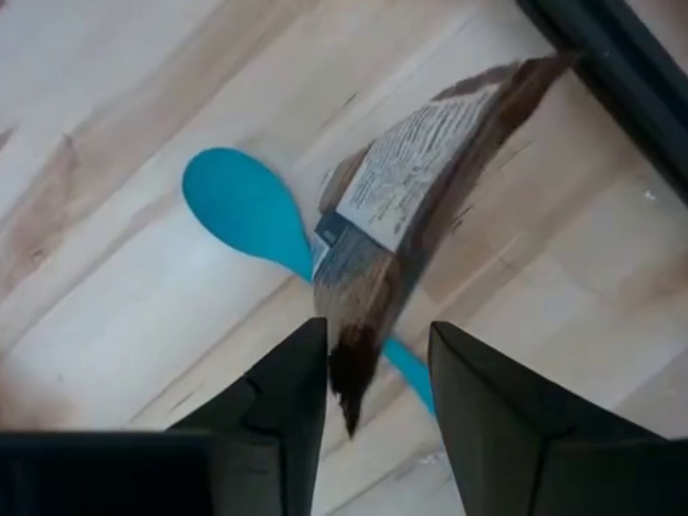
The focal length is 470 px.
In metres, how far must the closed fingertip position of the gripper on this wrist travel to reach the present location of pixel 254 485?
0.07

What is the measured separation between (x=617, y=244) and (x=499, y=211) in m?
0.05

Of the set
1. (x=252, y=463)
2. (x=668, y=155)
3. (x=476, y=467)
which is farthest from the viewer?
(x=668, y=155)

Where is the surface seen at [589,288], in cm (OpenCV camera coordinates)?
(10.8, 1.4, 20.5)

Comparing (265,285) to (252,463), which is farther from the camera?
(265,285)

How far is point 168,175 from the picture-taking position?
0.660 feet

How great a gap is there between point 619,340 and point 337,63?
173 mm

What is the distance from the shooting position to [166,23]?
0.20m

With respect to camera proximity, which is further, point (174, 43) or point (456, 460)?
point (174, 43)

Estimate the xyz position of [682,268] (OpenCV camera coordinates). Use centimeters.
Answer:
(14.8, 0.5, 20.3)

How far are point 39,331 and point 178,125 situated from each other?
114mm

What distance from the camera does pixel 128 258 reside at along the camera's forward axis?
0.20 metres

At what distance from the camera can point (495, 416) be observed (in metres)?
0.07

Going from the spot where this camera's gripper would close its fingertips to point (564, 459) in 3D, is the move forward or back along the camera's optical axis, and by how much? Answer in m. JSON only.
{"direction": "back", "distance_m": 0.055}

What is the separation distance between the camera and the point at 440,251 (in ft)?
0.67

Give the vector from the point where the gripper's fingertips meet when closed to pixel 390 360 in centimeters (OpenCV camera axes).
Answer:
(1.2, 2.6, 9.8)

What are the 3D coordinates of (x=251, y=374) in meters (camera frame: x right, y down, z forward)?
(-0.015, 0.019, 0.074)

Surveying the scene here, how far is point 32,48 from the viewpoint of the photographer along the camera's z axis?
0.642 ft

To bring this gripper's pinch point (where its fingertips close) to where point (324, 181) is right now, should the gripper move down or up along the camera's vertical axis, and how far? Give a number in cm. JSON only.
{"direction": "up", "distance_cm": 5.2}

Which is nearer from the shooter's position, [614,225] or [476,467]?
[476,467]

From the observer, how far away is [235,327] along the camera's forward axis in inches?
8.16

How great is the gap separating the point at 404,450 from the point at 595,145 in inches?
6.24

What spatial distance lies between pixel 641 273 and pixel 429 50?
13.3 centimetres

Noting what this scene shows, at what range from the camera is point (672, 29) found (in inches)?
7.67

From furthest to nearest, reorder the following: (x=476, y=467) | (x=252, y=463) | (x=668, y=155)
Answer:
(x=668, y=155) → (x=476, y=467) → (x=252, y=463)

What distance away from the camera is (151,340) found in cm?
20.8

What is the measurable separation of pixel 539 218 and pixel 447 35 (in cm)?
8.7
